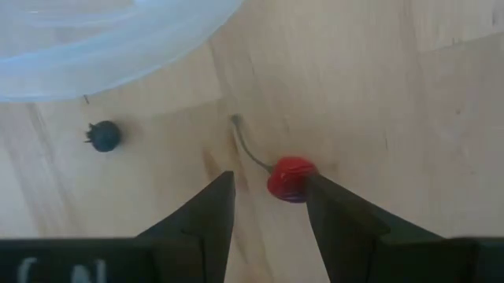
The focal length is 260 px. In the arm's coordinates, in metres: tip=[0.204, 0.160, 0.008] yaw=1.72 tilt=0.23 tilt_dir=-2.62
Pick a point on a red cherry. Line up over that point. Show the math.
Red cherry: pixel (290, 177)
Spot straight below the gripper: (274, 178)
Error right in the picture: about 0.008 m
Error up in the picture: about 0.000 m
Picture right, in the arm's axes = (cos(yaw), sin(yaw)) = (cos(1.72), sin(1.72)) = (-0.149, 0.989)
Picture up, in the arm's axes = (-sin(yaw), cos(yaw)) = (-0.989, -0.149)
Move = error right * picture right + error up * picture up = 0.008 * (-0.149, 0.989) + 0.000 * (-0.989, -0.149) = (-0.001, 0.008) m
New position = tip + move = (0.204, 0.160) + (-0.001, 0.008) = (0.203, 0.168) m
Distance to move = sqrt((-0.001)^2 + 0.008^2) = 0.008 m
Already lined up (within 0.02 m)? 0.008 < 0.02, so yes
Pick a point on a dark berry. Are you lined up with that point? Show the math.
Dark berry: pixel (105, 135)
Spot straight below the gripper: (274, 178)
Error right in the picture: about -0.080 m
Error up in the picture: about 0.018 m
Picture right, in the arm's axes = (cos(yaw), sin(yaw)) = (cos(1.72), sin(1.72)) = (-0.149, 0.989)
Picture up, in the arm's axes = (-sin(yaw), cos(yaw)) = (-0.989, -0.149)
Move = error right * picture right + error up * picture up = -0.080 * (-0.149, 0.989) + 0.018 * (-0.989, -0.149) = (-0.006, -0.082) m
New position = tip + move = (0.204, 0.160) + (-0.006, -0.082) = (0.198, 0.078) m
Distance to move = sqrt((-0.006)^2 + (-0.082)^2) = 0.082 m
Lined up (within 0.02 m)? 0.082 >= 0.02, so no
